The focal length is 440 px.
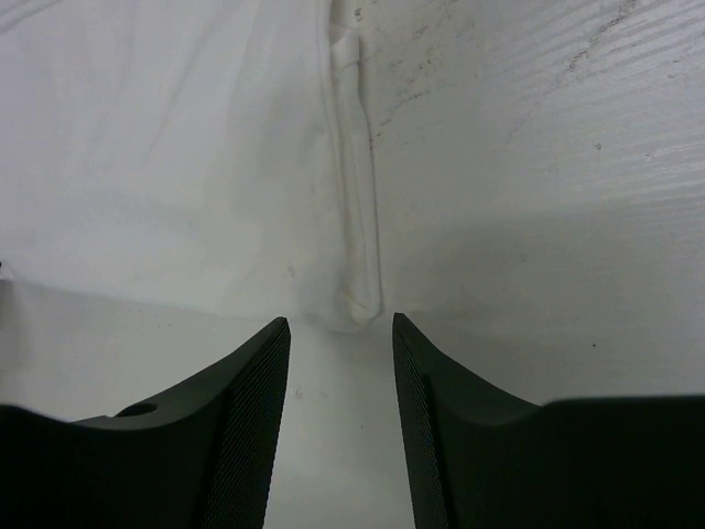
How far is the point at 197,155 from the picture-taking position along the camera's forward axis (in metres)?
0.194

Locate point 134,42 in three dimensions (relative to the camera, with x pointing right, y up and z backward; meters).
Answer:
(-0.102, 0.105, -0.198)

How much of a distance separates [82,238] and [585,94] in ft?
0.891

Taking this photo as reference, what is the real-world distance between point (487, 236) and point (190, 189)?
0.138m

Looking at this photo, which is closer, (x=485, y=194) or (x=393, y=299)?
(x=485, y=194)

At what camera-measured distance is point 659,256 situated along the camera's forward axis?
115 millimetres

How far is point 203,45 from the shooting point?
178 millimetres

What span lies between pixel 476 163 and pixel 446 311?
0.050 metres

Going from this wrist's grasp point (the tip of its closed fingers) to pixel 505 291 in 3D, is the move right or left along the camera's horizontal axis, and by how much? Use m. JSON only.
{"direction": "right", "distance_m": 0.053}

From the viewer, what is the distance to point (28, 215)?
0.290 m

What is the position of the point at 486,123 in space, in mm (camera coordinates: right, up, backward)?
(40, 43, -129)

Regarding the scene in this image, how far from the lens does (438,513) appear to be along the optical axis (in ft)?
0.234

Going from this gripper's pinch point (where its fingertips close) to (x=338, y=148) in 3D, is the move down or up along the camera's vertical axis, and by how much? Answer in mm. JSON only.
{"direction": "up", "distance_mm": 63}

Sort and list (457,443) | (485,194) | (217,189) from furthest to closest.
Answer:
1. (217,189)
2. (485,194)
3. (457,443)

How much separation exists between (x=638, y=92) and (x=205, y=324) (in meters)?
0.198

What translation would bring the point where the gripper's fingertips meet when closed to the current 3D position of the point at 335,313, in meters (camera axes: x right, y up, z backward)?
(-0.003, 0.001, -0.026)

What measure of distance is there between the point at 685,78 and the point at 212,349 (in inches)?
8.35

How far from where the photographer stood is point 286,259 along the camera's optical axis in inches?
7.15

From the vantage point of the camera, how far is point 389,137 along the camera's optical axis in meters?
0.146

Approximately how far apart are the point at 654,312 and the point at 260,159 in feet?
0.479

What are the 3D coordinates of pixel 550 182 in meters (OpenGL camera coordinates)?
(0.056, 0.025, -0.124)

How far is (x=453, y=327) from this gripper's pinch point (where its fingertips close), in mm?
39

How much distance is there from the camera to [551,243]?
0.419 feet

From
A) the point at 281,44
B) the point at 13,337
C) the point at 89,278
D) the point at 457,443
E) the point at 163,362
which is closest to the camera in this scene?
the point at 457,443

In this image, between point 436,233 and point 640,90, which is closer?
point 640,90

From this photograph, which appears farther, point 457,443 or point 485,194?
point 485,194

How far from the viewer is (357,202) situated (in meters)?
0.158
